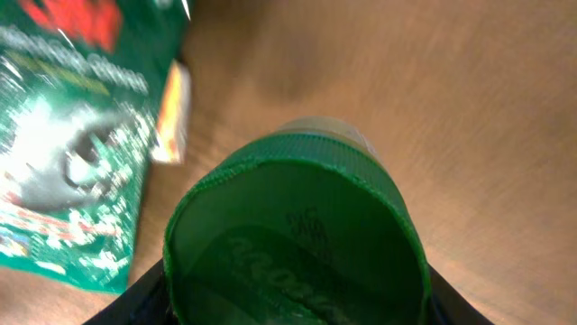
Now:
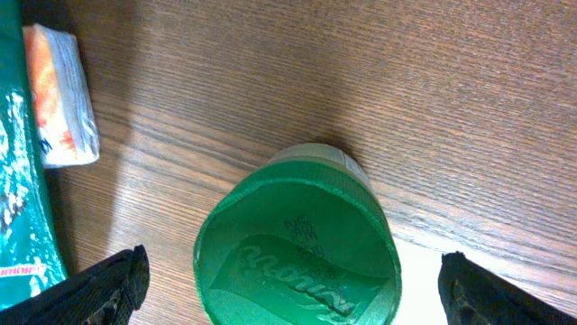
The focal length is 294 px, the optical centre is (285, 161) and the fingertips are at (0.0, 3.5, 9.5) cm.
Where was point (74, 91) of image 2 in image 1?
[183, 113]
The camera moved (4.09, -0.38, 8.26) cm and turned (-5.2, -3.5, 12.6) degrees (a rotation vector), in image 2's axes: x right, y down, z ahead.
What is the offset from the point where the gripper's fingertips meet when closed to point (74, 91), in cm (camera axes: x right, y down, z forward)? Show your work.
Same point in image 1: (183, 113)
Lens distortion: small
Without the rotation = (183, 113) rotated by (5.2, 3.5, -12.6) degrees = (190, 108)
Parallax in x = 190 - 74 = 116 px
Pixels from centre = 190 - 285 = -95 px
Depth = (focal length * move right - pixels from centre * move ahead) / parallax = (294 * 4.09 - (-95) * 8.26) / 116 = (1202.46 - (-784.7)) / 116 = 1987.16 / 116 = 17.1 cm
Right of the camera ~ -12.5 cm
Down from the camera ~ -4.1 cm
Offset = (right, down, depth) - fingertips = (-12.5, -4.1, 17.1) - (0.0, 3.5, 9.5) = (-12.5, -7.6, 7.6) cm
If I closed now, would that point be between the fingertips? no
